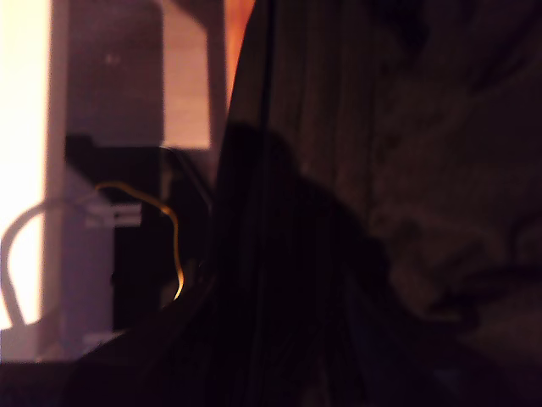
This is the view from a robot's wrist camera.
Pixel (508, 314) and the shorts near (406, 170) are 0.088 m apart.
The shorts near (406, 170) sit 0.204 m from the camera.
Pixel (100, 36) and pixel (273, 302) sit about 0.151 m from each other.
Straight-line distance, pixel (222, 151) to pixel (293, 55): 0.062 m.
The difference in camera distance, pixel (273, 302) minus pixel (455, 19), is -0.035 m.
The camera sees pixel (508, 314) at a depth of 0.194 m.
